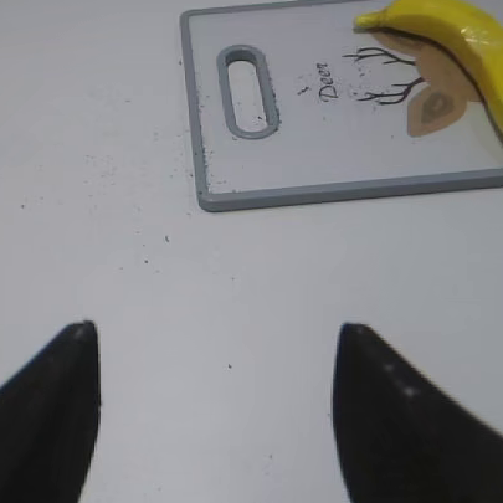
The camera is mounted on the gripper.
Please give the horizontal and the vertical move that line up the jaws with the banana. Right by 19.8 cm, up by 2.3 cm
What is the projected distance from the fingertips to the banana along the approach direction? 35.7 cm
